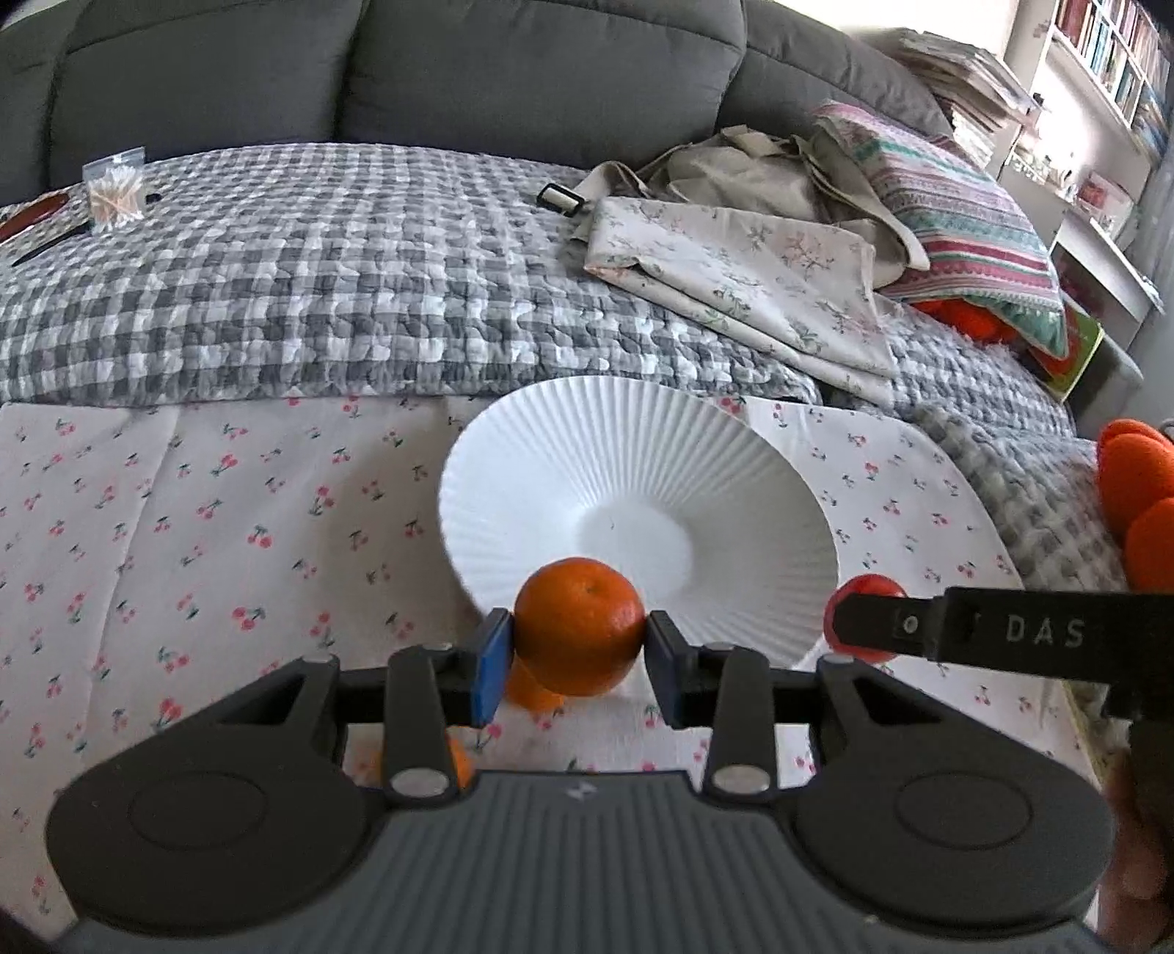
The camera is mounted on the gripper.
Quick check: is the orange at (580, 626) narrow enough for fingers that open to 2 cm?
No
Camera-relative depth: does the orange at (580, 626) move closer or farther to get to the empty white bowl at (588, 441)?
Farther
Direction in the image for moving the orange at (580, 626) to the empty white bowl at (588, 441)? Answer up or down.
Up
